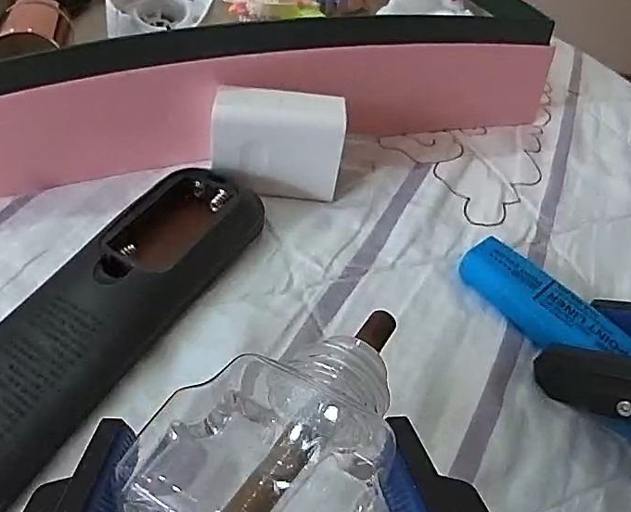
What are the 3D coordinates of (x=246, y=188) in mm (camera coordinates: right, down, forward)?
(-24, -24, 202)

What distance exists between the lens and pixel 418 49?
0.764 ft

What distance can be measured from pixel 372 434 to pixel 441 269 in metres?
0.10

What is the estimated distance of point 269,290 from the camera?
7.27 inches

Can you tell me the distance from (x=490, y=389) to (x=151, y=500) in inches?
4.27

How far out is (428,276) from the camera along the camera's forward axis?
197 millimetres

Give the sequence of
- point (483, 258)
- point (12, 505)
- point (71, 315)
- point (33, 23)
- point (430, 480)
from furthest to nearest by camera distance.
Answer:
point (33, 23) → point (483, 258) → point (71, 315) → point (12, 505) → point (430, 480)

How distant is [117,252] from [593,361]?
0.15 m

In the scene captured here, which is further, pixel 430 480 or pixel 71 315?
pixel 71 315

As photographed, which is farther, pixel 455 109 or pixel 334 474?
pixel 455 109

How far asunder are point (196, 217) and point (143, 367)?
0.195 feet

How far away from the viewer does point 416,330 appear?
179 millimetres

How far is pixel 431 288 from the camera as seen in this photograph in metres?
0.19

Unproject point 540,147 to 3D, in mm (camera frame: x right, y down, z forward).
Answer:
(113, -55, 267)

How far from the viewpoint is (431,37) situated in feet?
0.76

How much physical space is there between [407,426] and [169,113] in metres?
0.15

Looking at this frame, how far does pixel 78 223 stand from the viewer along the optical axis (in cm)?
19.9

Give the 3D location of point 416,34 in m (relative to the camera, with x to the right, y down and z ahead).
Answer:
(0.044, -0.094, 0.229)

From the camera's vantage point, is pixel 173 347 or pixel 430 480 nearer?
pixel 430 480

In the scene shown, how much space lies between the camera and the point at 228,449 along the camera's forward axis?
10.3 cm

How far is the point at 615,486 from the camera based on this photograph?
0.14 m

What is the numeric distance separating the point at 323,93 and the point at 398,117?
0.04 m

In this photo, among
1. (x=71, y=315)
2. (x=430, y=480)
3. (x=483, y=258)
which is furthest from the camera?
(x=483, y=258)
